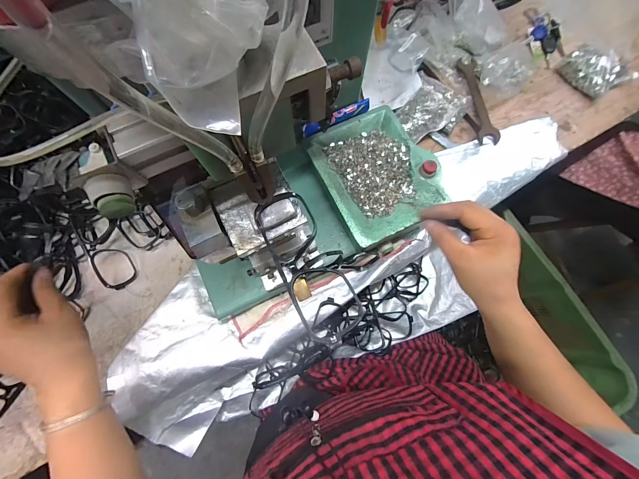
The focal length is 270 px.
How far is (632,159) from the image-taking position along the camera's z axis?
114.4 cm

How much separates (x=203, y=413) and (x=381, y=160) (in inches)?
20.04

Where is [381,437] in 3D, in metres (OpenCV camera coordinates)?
(0.054, 0.174, 0.236)

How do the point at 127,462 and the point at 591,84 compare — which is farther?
the point at 591,84

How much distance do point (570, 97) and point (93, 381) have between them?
103.2cm

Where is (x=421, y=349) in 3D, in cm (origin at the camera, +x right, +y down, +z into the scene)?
(18.5, 19.9, 48.8)

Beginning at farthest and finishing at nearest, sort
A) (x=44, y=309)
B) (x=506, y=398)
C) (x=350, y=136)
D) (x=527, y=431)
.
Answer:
(x=350, y=136) → (x=44, y=309) → (x=506, y=398) → (x=527, y=431)

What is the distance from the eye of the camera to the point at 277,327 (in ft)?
1.352

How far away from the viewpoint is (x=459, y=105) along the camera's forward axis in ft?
1.732

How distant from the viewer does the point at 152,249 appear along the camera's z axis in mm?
446

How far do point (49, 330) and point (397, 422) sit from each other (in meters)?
0.358

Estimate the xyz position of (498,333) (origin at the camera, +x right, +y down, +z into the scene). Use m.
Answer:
(0.194, 0.102, 0.292)

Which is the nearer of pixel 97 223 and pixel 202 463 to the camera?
pixel 97 223

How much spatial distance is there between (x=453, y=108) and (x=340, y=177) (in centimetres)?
29.8

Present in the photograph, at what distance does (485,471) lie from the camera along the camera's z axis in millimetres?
192

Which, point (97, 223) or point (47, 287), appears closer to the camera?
point (47, 287)

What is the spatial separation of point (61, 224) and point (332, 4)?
19.86 inches

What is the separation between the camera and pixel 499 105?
56.1 centimetres

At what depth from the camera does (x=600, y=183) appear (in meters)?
1.174

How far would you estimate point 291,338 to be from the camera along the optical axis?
1.344 ft

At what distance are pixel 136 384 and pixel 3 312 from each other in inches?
7.00

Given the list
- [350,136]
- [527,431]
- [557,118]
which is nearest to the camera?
[527,431]

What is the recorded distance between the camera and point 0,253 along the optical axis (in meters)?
0.386
